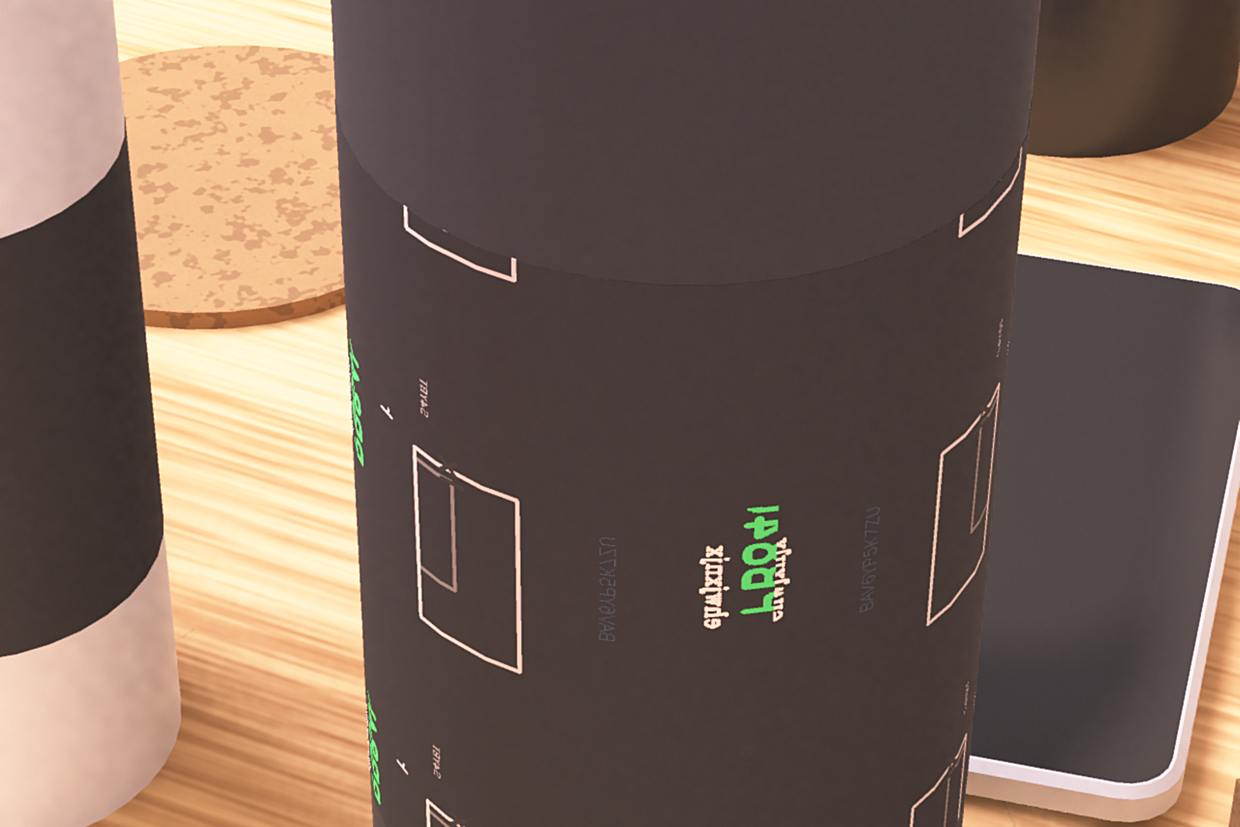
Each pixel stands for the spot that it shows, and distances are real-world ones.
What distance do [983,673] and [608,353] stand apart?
0.178m

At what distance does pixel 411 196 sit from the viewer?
0.406 m

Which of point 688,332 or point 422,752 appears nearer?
point 688,332

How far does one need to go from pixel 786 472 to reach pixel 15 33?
12.6 centimetres

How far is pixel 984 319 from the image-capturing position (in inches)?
16.75

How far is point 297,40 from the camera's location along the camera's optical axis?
0.736m

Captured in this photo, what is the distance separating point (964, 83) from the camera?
1.296 feet

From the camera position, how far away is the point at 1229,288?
0.650 metres

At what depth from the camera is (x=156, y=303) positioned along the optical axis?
0.651 metres

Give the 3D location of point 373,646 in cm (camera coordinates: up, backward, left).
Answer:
(-3.2, -46.9, 3.4)

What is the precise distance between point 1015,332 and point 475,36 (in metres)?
0.271

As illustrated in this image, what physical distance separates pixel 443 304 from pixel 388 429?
29 mm

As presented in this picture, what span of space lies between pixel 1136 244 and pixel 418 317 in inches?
11.43

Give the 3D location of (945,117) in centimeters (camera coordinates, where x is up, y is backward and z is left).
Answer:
(3.4, -39.6, -3.8)

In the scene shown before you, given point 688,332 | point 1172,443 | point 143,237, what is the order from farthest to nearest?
point 143,237
point 1172,443
point 688,332

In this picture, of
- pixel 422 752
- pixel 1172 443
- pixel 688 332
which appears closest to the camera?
pixel 688 332

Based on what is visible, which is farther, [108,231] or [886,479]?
[108,231]

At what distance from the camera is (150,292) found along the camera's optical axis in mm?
654

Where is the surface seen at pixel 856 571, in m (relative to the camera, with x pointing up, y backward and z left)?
(-0.020, -0.430, -0.030)

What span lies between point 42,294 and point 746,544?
0.395 ft

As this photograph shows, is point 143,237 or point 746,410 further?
point 143,237

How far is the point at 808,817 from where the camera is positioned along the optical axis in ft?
1.487

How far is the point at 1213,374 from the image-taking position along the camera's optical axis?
62.8cm
